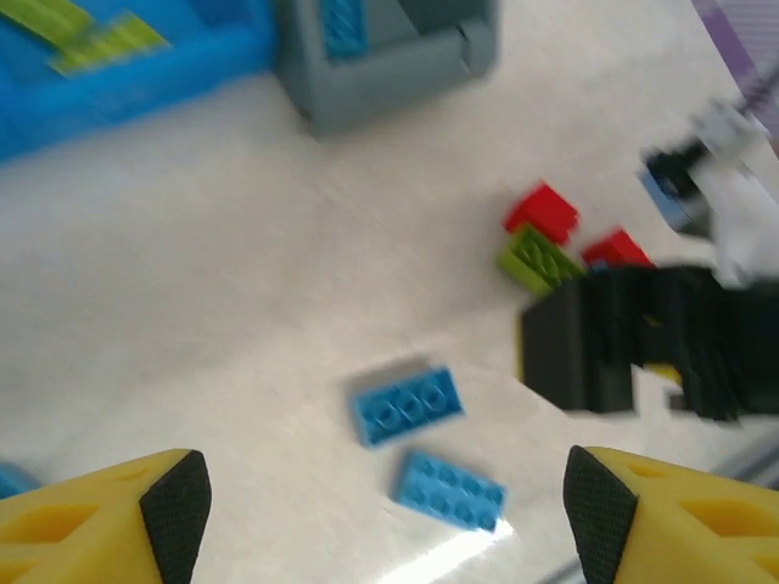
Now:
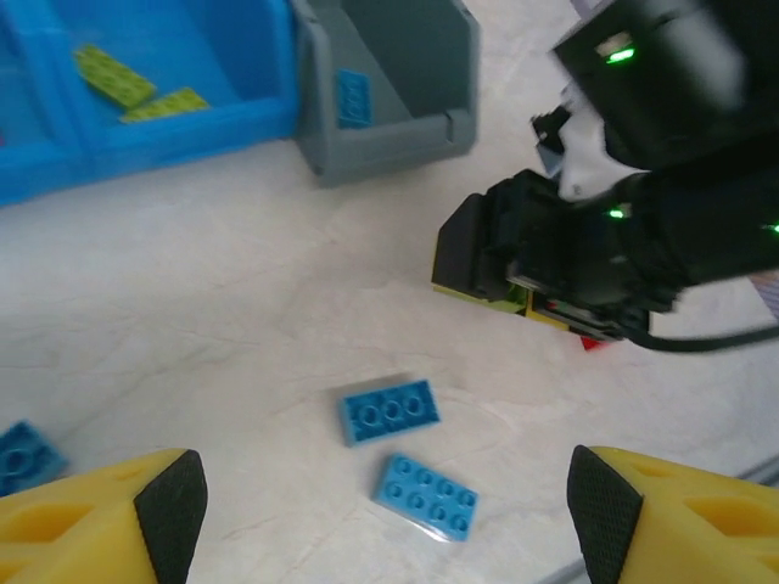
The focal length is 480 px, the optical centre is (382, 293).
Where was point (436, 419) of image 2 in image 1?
[458, 408]
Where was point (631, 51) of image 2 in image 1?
moved
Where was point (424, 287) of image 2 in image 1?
[439, 252]
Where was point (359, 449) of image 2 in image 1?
[377, 449]
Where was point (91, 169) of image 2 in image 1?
[22, 142]
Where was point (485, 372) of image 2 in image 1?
[510, 345]
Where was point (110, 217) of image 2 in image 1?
[59, 195]
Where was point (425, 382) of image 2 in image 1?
[445, 371]
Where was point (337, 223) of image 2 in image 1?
[335, 178]
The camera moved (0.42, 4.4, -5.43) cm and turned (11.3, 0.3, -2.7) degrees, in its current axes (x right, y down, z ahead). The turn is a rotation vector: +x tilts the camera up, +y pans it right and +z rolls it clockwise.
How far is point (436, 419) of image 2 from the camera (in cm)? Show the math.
In image 1: (458, 408)
Lens distortion: small
Corrected for the turn = (458, 408) rotated by (-11.3, -0.3, 2.7) degrees = (453, 518)
Parallax in y = 518 - 419 = 99 px
Pixels from centre = 518 - 293 = 225 px
Depth = (focal length * move down - pixels from centre * move ahead) / parallax = (480 * 4.4 - 225 * (-5.43)) / 99 = (2112 - (-1221.75)) / 99 = 3333.75 / 99 = 33.7 cm
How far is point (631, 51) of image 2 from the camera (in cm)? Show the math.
In image 1: it moved, so can't triangulate
Depth: about 15.6 cm
